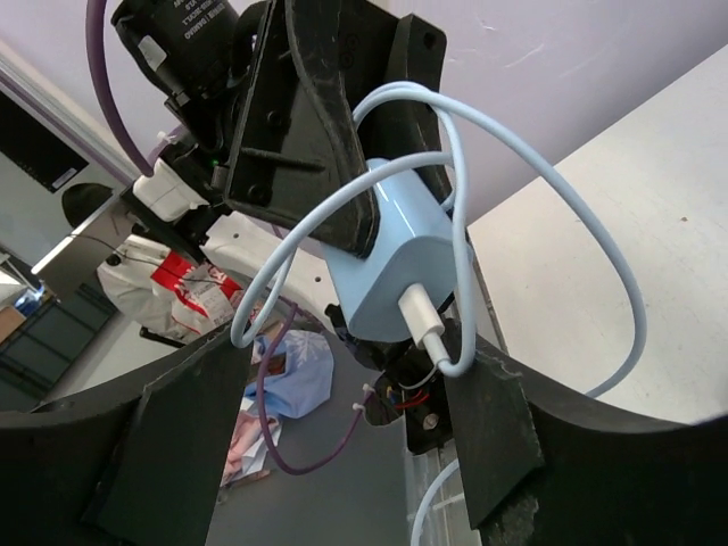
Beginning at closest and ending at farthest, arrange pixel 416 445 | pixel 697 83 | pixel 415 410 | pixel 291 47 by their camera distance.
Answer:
pixel 291 47, pixel 416 445, pixel 415 410, pixel 697 83

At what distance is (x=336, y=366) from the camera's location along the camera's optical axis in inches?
27.77

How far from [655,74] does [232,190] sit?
2.292 feet

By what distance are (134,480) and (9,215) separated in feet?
7.63

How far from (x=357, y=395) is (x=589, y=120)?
1.745 feet

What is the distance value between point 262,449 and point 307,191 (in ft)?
1.99

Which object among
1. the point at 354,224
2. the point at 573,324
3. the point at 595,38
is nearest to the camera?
the point at 354,224

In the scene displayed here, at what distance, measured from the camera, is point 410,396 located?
517mm

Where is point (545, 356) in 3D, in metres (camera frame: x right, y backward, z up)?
(0.177, -0.433, -0.075)

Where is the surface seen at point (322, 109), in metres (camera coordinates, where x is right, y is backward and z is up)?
(-0.014, -0.145, 0.055)

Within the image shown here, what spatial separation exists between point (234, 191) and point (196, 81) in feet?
0.34

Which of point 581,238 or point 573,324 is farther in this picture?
point 581,238

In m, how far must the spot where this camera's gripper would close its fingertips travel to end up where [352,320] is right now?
0.02

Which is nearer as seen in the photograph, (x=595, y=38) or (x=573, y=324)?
(x=573, y=324)

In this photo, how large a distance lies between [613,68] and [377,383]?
0.55 metres

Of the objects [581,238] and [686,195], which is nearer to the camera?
[686,195]

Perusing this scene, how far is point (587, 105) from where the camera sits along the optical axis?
0.65 metres

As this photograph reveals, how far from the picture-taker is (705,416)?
0.30m

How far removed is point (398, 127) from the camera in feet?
0.60

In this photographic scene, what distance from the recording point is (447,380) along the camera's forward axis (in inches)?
5.56

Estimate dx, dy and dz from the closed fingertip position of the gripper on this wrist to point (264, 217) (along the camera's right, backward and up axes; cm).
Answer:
(-3.2, -2.1, 4.0)

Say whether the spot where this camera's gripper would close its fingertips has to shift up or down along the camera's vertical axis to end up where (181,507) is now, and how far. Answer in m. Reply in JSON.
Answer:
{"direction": "down", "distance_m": 0.032}

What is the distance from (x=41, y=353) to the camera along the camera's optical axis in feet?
7.80

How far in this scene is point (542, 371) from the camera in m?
0.42

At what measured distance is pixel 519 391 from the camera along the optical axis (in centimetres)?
8.4

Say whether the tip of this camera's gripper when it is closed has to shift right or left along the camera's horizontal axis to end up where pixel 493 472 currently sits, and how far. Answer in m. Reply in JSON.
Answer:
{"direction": "right", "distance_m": 0.033}

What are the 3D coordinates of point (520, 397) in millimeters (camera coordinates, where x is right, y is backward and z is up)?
(29, -82, -22)
